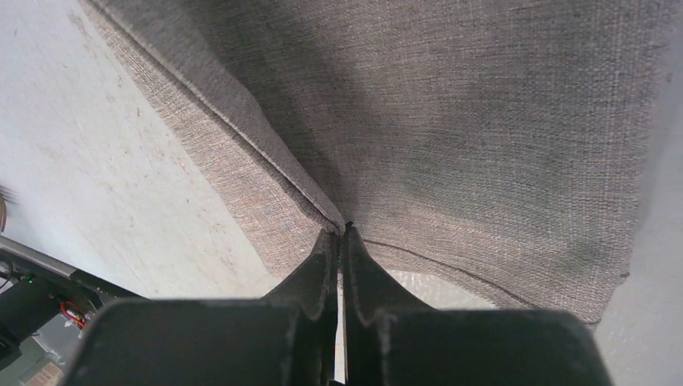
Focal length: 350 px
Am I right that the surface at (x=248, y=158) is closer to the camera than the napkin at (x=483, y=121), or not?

Nope

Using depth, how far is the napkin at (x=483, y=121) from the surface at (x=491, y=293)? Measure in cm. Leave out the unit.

7.7

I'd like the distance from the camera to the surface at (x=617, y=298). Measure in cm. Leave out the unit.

14.5

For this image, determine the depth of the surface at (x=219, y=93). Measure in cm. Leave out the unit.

13.3

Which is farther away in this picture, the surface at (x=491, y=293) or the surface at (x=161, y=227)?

surface at (x=161, y=227)

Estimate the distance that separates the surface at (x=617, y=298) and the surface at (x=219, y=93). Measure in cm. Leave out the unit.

18.4

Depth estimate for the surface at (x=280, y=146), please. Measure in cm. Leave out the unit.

14.1

